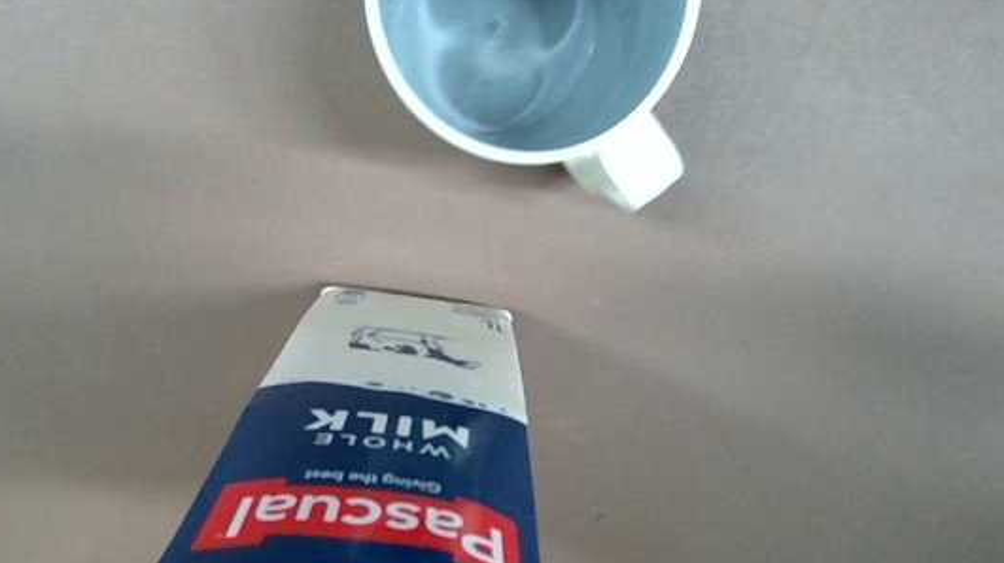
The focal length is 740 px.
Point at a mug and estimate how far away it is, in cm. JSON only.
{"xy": [534, 25], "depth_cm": 26.5}
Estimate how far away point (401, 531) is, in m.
0.118
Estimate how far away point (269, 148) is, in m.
0.281
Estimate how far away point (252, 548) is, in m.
0.114
